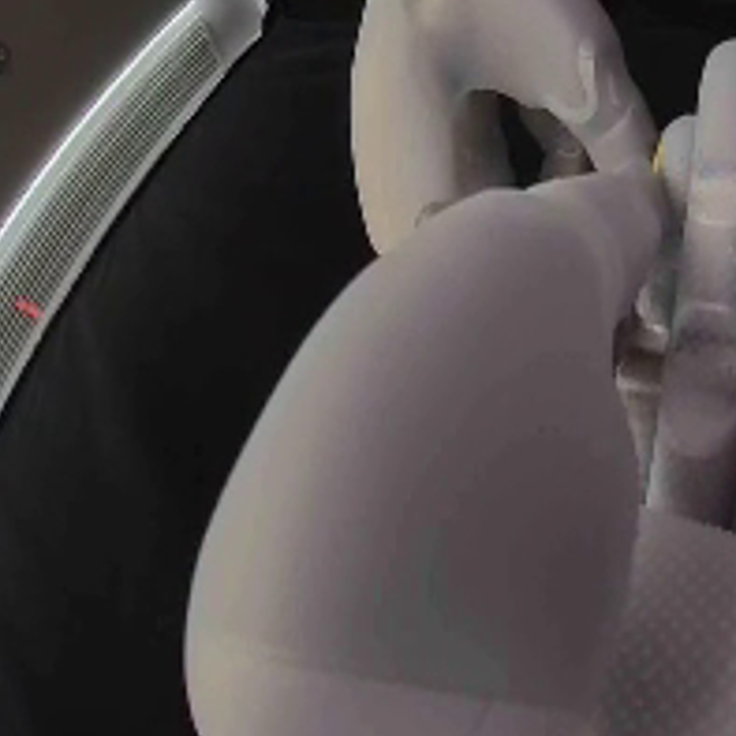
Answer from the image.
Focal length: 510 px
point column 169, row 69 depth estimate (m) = 1.30
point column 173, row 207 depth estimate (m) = 1.20
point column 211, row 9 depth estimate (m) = 1.31
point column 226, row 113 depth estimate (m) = 1.31
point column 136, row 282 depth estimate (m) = 1.12
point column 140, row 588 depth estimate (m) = 0.77
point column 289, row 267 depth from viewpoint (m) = 0.94
